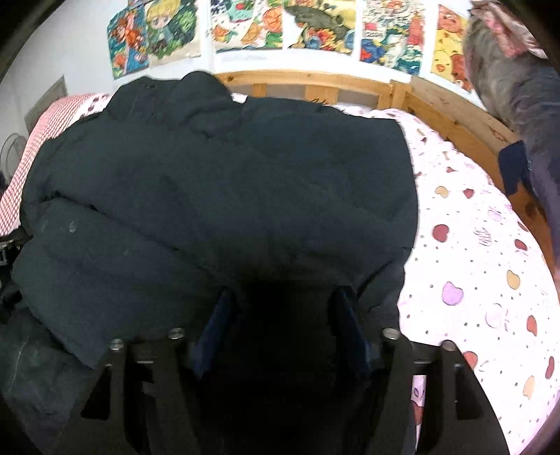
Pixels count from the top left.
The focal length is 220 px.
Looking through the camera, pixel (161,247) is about 0.12 metres away.
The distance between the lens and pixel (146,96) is 0.19 metres.
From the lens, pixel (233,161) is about 0.13 metres away.
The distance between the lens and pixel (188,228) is 0.12 metres.
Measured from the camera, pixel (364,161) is 0.14 metres away.
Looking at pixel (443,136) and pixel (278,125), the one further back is pixel (443,136).
